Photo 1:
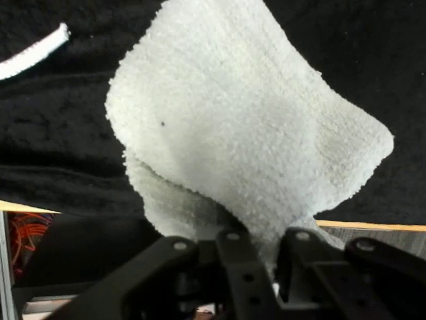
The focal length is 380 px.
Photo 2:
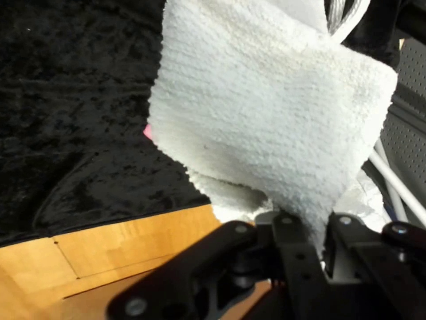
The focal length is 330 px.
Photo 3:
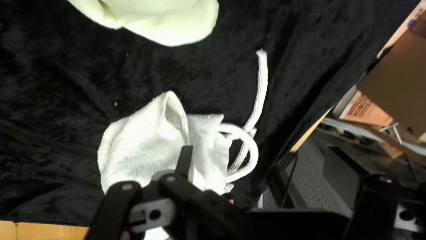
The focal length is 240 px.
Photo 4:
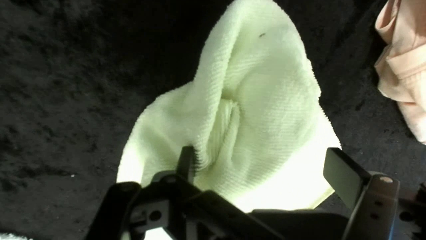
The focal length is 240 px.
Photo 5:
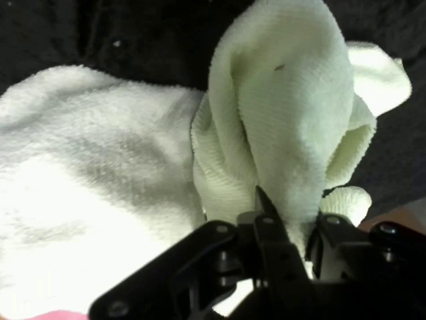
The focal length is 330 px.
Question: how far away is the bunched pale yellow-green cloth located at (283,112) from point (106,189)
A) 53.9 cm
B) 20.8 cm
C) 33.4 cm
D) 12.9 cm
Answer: D

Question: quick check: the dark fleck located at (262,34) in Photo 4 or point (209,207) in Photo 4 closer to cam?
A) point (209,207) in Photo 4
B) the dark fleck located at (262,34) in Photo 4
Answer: A

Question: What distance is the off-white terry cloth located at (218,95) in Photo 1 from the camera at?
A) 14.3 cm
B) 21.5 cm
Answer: A

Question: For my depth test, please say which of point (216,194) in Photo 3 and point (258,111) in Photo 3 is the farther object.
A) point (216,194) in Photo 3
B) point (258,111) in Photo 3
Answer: B

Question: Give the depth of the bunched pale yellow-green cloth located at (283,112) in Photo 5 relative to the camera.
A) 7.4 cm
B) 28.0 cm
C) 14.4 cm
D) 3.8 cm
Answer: C

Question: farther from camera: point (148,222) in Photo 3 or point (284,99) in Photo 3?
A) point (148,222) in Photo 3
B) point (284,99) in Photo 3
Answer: B

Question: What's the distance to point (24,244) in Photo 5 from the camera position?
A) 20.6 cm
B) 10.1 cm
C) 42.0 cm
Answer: A

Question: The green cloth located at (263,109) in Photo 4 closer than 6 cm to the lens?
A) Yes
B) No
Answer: B

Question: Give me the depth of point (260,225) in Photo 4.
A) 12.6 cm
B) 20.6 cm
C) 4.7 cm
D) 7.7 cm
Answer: D

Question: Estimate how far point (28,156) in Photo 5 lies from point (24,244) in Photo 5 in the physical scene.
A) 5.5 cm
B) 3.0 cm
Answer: A

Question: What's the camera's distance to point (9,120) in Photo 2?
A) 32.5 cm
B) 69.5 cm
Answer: A

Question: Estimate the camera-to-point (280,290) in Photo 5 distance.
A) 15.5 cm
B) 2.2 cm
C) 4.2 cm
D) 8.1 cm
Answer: D

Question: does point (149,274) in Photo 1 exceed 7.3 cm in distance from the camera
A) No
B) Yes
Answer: B

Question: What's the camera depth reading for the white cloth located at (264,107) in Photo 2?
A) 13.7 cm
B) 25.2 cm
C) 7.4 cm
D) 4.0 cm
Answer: A

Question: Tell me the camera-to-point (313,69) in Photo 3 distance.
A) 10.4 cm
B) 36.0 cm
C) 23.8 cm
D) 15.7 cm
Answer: B

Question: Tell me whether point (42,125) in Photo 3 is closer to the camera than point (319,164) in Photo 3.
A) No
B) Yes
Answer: B

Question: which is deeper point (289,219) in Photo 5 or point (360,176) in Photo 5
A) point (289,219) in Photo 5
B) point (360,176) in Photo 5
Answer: B

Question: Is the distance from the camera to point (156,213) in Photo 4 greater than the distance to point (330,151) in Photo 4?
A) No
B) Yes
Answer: A

